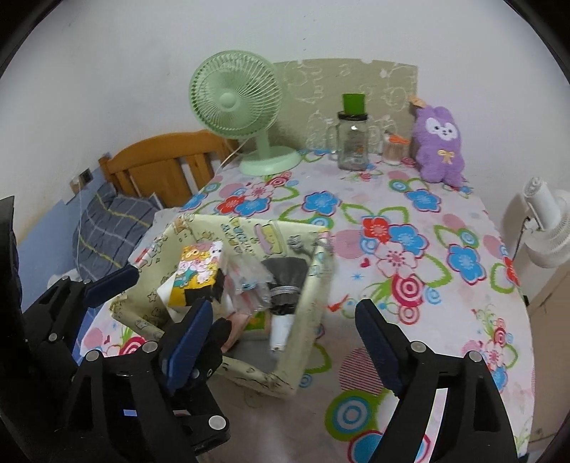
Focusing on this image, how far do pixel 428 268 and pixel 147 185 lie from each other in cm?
115.4

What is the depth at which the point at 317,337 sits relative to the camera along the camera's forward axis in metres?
0.232

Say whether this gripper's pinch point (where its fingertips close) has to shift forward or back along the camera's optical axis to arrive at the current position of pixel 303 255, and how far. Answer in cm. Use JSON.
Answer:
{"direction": "forward", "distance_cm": 10.9}

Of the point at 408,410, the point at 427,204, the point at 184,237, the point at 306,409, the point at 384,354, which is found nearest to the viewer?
the point at 408,410

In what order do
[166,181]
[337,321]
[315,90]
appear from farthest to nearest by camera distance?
[166,181], [315,90], [337,321]

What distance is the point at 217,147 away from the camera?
678 millimetres

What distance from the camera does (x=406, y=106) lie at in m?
0.441

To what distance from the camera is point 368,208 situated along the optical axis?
38.4cm

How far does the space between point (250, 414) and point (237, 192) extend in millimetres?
439

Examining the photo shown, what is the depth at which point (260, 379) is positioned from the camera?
120 mm

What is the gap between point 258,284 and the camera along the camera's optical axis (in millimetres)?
183

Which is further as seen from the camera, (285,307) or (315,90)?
(315,90)

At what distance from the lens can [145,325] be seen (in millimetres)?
155

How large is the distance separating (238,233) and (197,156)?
25.07 inches

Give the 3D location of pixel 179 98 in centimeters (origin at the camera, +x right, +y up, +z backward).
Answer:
(-37.5, 52.4, -59.9)

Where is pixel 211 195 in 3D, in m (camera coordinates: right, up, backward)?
(-0.176, 0.119, -0.508)

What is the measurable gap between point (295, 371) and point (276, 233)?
139mm

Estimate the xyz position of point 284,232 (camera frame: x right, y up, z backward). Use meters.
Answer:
(0.001, 0.013, -0.229)

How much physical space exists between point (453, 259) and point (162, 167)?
103.0 centimetres

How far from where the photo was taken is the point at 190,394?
71mm

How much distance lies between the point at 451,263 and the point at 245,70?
0.499m

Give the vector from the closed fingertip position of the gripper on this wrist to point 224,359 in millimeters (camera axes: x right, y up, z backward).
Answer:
(-42, -44, -5)

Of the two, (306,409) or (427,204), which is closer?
(306,409)

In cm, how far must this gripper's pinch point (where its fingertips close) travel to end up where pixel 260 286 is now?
5.7

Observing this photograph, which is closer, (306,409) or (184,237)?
(306,409)

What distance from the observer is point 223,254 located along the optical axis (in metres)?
0.219

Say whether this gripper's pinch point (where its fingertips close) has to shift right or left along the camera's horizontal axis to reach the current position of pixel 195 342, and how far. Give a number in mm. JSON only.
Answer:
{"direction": "left", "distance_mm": 40}
